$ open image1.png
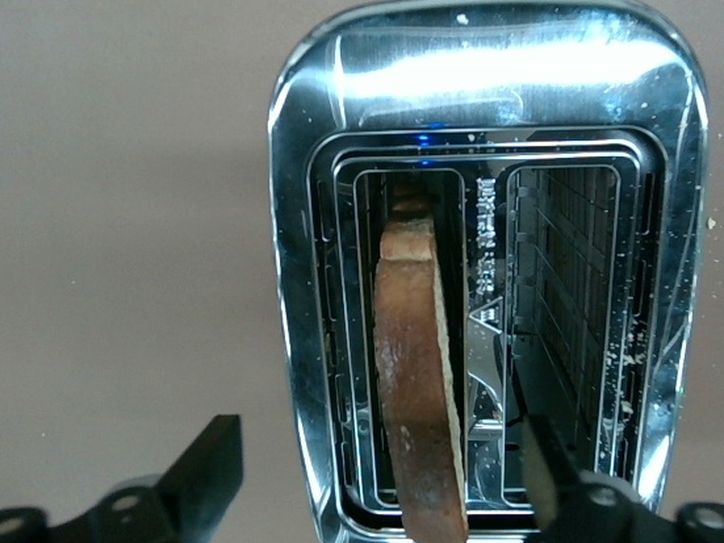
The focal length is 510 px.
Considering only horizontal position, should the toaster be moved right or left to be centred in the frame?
Left.
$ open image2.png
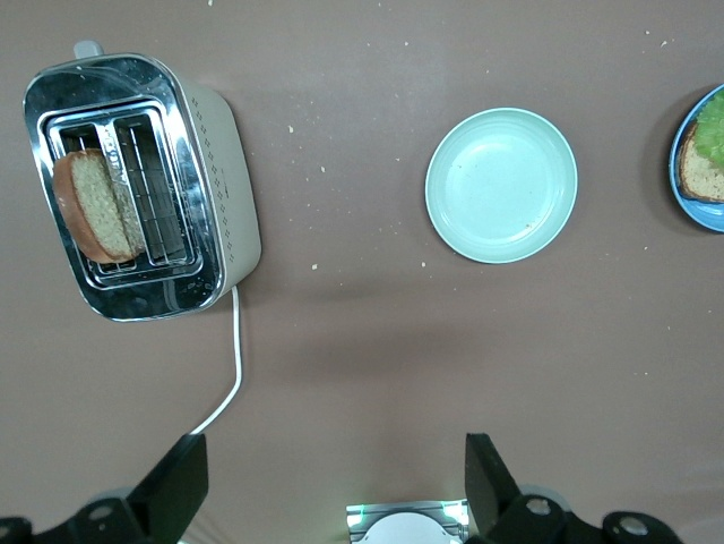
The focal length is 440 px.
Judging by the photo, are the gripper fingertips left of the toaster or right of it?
Right.
